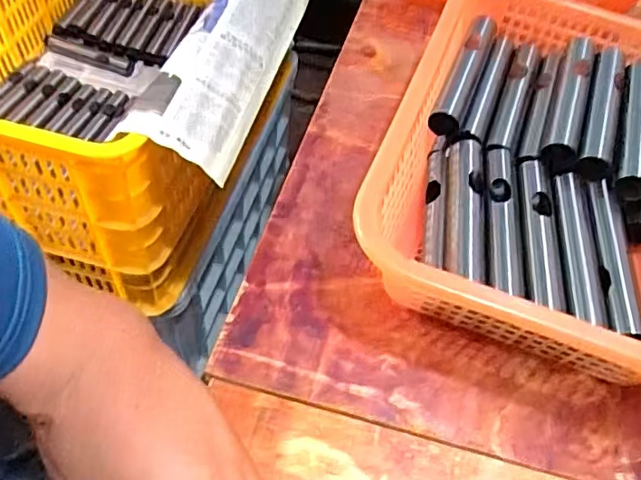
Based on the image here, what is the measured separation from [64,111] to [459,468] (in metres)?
0.777

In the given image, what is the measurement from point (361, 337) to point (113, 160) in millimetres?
296

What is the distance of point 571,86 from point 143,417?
0.403m

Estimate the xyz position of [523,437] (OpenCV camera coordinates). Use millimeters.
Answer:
(132, 128, 374)

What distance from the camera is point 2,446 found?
1.361 feet

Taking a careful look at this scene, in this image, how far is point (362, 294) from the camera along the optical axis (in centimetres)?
42.1

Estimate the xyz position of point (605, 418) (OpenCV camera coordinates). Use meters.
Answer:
(0.190, 0.119, 0.381)

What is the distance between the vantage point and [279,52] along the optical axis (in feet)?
2.297

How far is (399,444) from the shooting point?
0.367 meters

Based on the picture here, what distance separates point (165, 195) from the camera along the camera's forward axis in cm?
66.9

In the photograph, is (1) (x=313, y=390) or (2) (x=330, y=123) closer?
(1) (x=313, y=390)

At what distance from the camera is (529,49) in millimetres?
513

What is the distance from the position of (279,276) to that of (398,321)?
0.093 m

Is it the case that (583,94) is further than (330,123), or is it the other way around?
(330,123)

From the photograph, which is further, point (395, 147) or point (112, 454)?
point (395, 147)

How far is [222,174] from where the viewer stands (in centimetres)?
58.0

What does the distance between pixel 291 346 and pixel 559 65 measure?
33.2 centimetres

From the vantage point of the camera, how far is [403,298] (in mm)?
401

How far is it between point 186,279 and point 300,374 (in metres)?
0.440

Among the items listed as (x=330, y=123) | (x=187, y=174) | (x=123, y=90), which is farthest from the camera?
(x=123, y=90)

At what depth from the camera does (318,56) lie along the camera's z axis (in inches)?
64.76

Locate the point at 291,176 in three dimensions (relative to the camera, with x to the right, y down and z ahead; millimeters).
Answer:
(-24, -54, 487)

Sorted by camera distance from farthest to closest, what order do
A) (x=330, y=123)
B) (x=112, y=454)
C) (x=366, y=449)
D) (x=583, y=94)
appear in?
1. (x=330, y=123)
2. (x=583, y=94)
3. (x=366, y=449)
4. (x=112, y=454)
